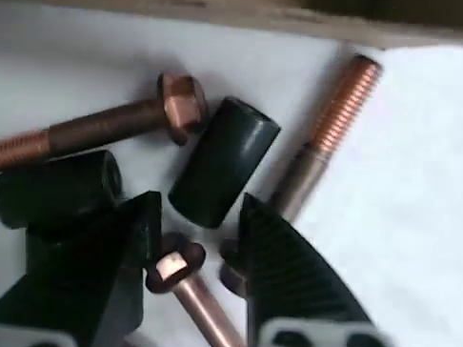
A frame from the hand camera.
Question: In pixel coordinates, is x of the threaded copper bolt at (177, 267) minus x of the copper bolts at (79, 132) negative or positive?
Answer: positive

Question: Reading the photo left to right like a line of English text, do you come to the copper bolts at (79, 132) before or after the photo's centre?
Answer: before

